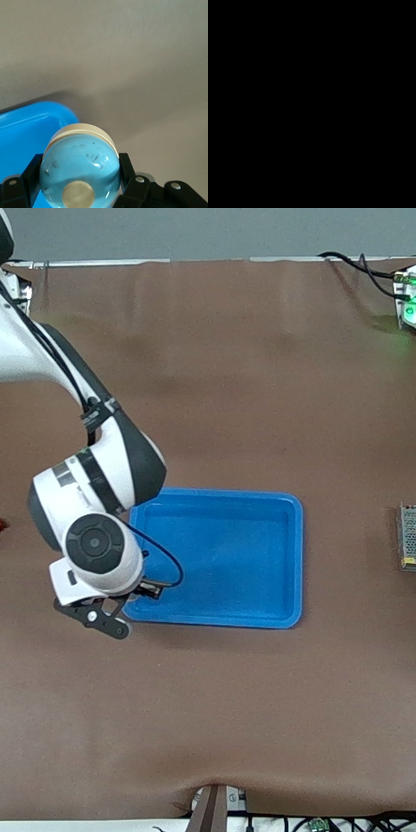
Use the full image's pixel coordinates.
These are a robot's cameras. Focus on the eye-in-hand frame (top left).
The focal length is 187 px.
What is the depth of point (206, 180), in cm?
27.0
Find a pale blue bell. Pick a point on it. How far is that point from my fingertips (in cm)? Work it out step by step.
Where the fingertips would meet: at (81, 161), depth ≈ 16.4 cm
Pale blue bell: at (80, 162), depth ≈ 11.4 cm
Ahead = object depth − fingertip depth = 11.4 − 16.4 = -5.0 cm
Right of the fingertips ≈ 0.3 cm
Down from the fingertips ≈ -1.7 cm
Straight-line distance = √(ahead² + right² + down²) = √((-5.0)² + 0.3² + (-1.7)²) = 5.3 cm
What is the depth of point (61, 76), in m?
0.217
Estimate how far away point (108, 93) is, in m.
0.227
